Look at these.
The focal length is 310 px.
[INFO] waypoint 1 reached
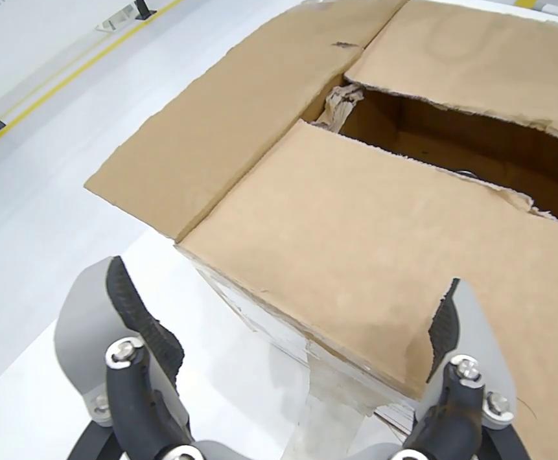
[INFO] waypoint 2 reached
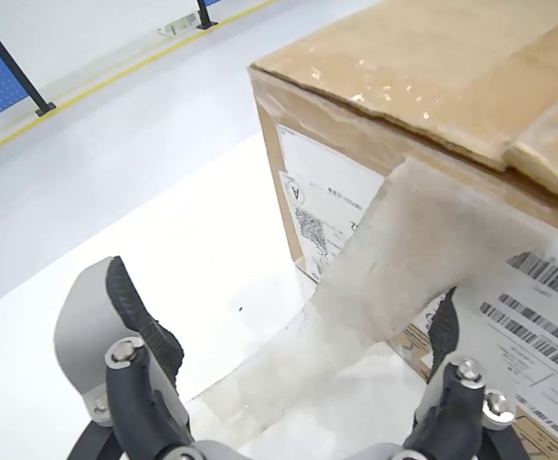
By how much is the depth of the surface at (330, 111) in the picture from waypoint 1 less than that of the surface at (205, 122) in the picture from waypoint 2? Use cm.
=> 153.1 centimetres
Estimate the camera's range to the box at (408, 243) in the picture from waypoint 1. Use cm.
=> 15.6 centimetres
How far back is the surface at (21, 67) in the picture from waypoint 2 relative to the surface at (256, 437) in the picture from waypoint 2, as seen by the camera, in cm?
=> 194.9 centimetres
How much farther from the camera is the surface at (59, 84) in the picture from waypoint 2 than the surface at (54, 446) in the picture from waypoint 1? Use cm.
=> 207.5 centimetres
